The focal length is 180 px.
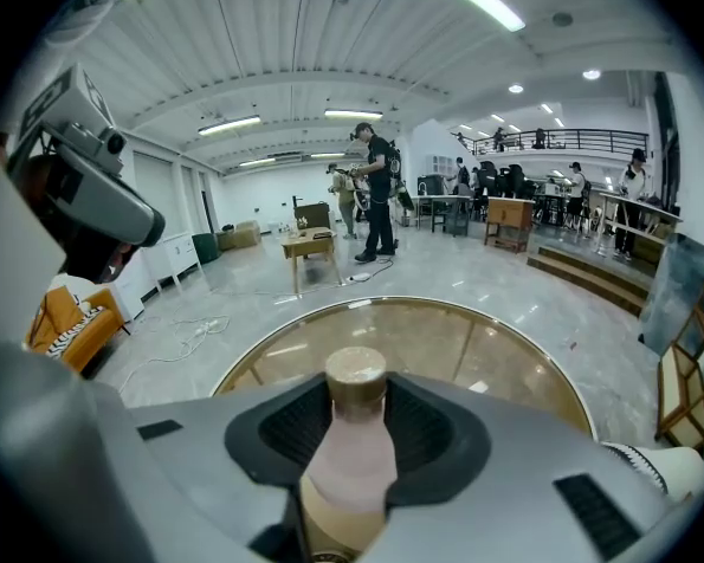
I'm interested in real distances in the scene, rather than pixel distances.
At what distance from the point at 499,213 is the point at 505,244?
1.625 ft

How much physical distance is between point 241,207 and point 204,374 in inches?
225.82

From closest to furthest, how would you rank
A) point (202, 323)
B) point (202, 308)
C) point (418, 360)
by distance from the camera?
point (418, 360) < point (202, 323) < point (202, 308)

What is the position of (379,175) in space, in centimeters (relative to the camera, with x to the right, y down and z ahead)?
(28.9, -116.5, 178.5)

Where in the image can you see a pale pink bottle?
(350, 447)

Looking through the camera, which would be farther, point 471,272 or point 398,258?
point 398,258

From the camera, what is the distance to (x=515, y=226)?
183.9 centimetres

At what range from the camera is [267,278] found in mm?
2001

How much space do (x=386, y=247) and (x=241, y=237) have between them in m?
3.977

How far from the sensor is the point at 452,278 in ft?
4.928

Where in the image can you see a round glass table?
(491,345)

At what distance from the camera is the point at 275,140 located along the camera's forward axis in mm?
3918

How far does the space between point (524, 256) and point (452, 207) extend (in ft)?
5.669

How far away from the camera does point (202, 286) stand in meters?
2.030

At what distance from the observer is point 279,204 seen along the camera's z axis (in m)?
5.047

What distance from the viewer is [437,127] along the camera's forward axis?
368.8 cm

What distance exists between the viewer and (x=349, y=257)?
94.54 inches

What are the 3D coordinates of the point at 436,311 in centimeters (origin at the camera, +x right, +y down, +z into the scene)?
(20.4, 7.4, 40.6)

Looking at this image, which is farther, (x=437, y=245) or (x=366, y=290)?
(x=437, y=245)
